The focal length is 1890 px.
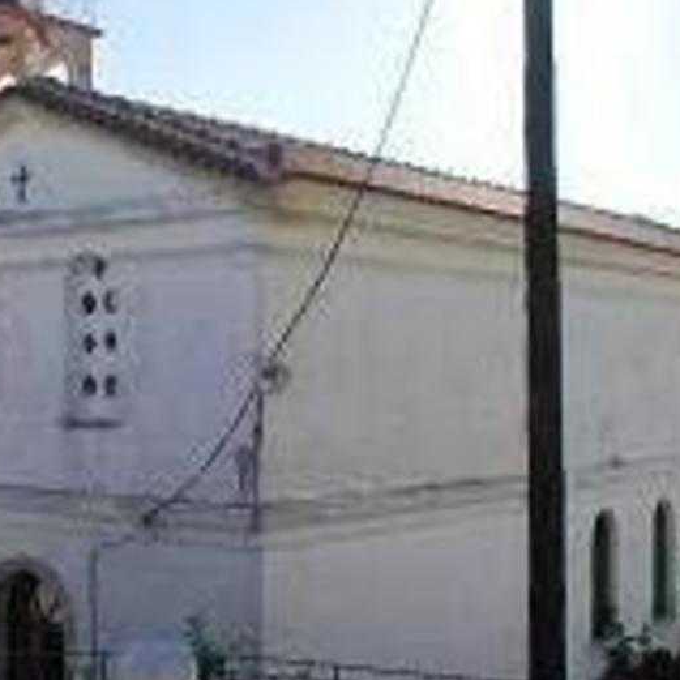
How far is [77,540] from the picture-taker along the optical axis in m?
18.4

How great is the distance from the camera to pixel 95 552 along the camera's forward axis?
59.8 ft

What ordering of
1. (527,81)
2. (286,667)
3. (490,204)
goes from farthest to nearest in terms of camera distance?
(490,204), (286,667), (527,81)

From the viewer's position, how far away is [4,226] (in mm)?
19307

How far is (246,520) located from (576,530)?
8198 mm

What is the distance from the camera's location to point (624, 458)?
25572 millimetres

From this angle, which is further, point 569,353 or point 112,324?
point 569,353

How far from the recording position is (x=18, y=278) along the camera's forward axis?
19.2 meters

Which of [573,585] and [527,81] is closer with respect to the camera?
[527,81]

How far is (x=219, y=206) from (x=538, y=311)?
15.8 feet

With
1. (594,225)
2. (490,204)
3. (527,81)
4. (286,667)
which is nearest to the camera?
(527,81)

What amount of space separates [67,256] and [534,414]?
6.84 metres

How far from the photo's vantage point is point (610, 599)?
2527cm

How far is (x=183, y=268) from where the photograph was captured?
58.0 ft

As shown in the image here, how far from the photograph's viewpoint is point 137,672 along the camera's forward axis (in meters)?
12.6

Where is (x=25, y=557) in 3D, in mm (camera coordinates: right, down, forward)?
(-3147, 2180, 18880)

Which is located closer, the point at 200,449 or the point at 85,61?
the point at 200,449

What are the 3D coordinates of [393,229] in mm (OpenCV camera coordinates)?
(541, -1122, 19069)

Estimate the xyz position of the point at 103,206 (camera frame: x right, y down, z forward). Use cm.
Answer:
(-229, -129, 1829)

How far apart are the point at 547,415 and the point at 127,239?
6.09 meters

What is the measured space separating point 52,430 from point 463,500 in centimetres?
459

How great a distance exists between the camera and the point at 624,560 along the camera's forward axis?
84.6 ft

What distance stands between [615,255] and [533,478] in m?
11.7
